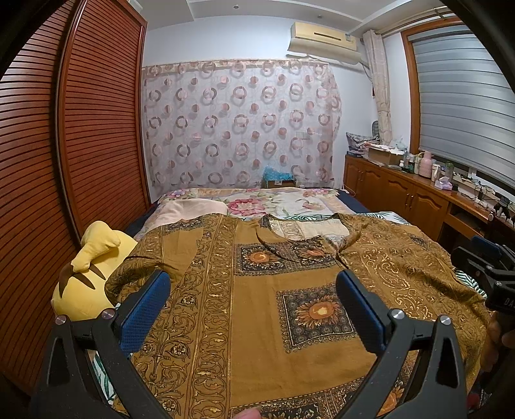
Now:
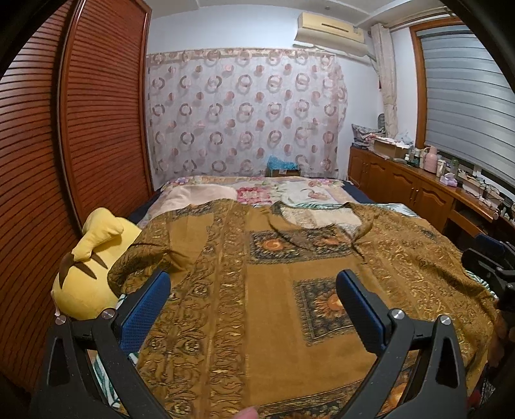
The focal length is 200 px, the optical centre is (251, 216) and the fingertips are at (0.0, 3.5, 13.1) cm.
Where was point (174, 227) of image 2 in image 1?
[166, 241]
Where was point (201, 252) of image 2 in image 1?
[190, 264]
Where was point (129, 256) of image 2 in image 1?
[124, 267]
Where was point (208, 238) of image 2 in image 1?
[197, 251]
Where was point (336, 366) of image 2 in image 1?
[315, 372]
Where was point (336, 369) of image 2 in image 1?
[315, 376]
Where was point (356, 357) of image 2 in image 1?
[336, 364]
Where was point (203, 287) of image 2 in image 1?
[191, 297]
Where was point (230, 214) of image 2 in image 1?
[219, 228]
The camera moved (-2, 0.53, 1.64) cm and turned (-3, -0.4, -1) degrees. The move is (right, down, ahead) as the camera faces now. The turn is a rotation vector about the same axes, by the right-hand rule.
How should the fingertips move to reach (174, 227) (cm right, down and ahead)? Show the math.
Match in image 1: (166, 241)
Lens distortion: small
Without the rotation = (166, 241) rotated by (3, 0.4, 1) degrees = (168, 229)
Shift in x = 168 - 174 = -6 px, too small to triangulate
Estimated depth ≈ 32.3 cm
Right of the camera ≈ -13.1 cm
Down from the camera ≈ 1.8 cm
Offset = (right, down, depth) - fingertips = (-13.1, 1.8, 32.3) - (0.0, 3.5, 13.1) = (-13.1, -1.7, 19.2) cm
Between the fingers? no
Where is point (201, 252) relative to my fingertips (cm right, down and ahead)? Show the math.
Match in image 1: (190, 264)
Lens distortion: too large to triangulate
Estimated depth ≈ 27.7 cm
Right of the camera ≈ -7.1 cm
Down from the camera ≈ 5.0 cm
Offset = (right, down, depth) - fingertips = (-7.1, 5.0, 27.7) - (0.0, 3.5, 13.1) = (-7.1, 1.5, 14.6) cm
Between the fingers? no
